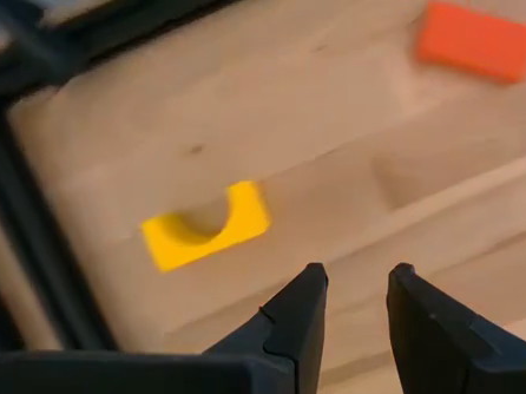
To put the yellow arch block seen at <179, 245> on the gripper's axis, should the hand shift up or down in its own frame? down
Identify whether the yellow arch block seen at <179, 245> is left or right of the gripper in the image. left
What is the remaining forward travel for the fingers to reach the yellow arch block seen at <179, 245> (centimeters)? 8.7 cm
